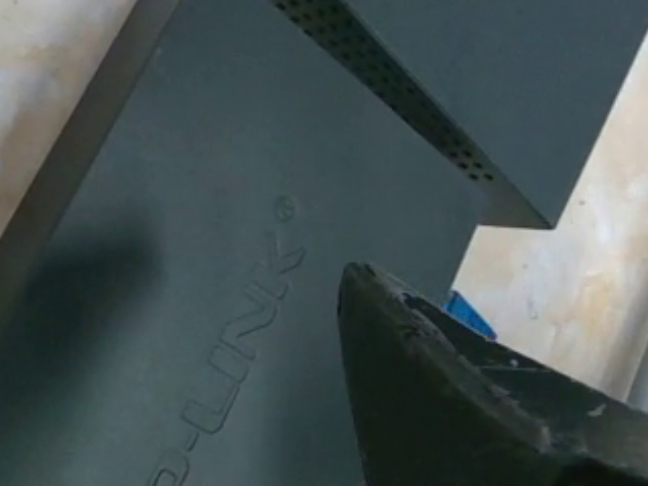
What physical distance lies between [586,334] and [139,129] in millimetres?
187

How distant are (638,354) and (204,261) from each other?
0.19 m

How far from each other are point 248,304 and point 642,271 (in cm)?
18.1

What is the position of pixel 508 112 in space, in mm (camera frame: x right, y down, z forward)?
(46, -34, 238)

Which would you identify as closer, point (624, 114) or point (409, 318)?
point (409, 318)

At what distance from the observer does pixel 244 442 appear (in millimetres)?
190

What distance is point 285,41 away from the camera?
0.626ft

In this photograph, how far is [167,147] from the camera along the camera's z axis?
0.17 m

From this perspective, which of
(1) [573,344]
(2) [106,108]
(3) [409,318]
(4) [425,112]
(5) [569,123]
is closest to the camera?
(3) [409,318]

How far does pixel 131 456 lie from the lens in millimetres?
173

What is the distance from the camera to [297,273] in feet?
0.64

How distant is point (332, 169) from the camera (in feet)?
0.66

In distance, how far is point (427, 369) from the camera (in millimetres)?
112

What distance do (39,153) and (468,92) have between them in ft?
0.35

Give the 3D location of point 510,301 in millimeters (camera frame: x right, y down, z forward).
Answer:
(53, 17, 282)

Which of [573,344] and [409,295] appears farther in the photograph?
[573,344]

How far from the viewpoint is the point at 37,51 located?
18.0cm

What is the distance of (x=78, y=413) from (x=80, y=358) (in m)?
0.01

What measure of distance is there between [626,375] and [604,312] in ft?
0.08

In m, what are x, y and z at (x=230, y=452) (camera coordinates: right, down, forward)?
(-0.020, 0.044, 0.188)

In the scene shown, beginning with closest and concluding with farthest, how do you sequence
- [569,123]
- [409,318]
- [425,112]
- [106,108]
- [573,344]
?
[409,318]
[106,108]
[425,112]
[569,123]
[573,344]

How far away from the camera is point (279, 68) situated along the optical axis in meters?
0.19

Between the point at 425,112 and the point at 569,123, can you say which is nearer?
the point at 425,112
